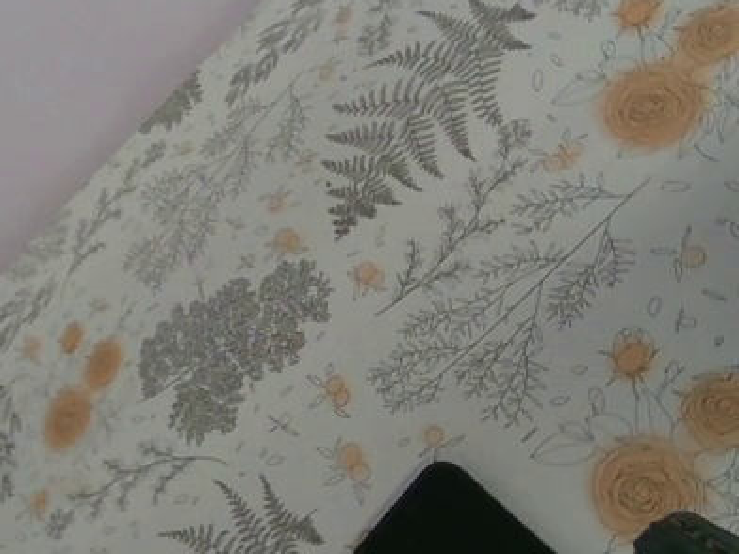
camera to point x=174, y=521 longer than camera to point x=513, y=509?
yes

Compute the depth of point x=89, y=521 in camera coordinates. Answer in a sentence.
The picture puts point x=89, y=521 at a depth of 445 millimeters.

How much distance separates the camera from point x=430, y=170? Answer in a sentence.
Relative to the camera, point x=430, y=170 sits at a depth of 435 millimeters.

how far point x=530, y=259 from point x=174, y=521
Answer in a sentence.
The distance of point x=530, y=259 from point x=174, y=521 is about 224 millimeters.

How far is point x=624, y=170 from where the picture was taken? Answer in a sentence.
The depth of point x=624, y=170 is 388 millimeters.

